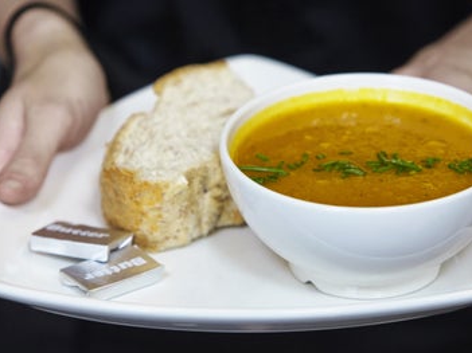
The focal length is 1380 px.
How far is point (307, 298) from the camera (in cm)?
62.6
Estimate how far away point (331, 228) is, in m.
0.583
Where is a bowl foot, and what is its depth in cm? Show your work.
Location: (369, 283)
Edge pixels: (296, 278), (436, 277)
Span in the image = sqrt((436 - 296)^2 + (278 - 277)^2) = 140 px
Real span ≈ 6.3 cm
Depth = focal length * real span / span in the image = 1380 * 6.3 / 140 = 62.1 cm
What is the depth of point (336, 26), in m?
0.814
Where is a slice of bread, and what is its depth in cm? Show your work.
Location: (174, 160)
Edge pixels: (141, 246), (213, 62)
Span in the image = sqrt((213 - 141)^2 + (246 - 62)^2) = 198 px
Real span ≈ 9.8 cm
Depth = focal length * real span / span in the image = 1380 * 9.8 / 198 = 68.3 cm
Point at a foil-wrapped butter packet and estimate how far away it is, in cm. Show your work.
Location: (113, 274)
Edge pixels: (62, 281), (163, 266)
Span in the image = sqrt((163 - 62)^2 + (281 - 266)^2) = 102 px
Real span ≈ 4.6 cm
Depth = focal length * real span / span in the image = 1380 * 4.6 / 102 = 62.2 cm
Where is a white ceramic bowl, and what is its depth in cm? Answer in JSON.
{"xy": [367, 230], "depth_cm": 58.1}
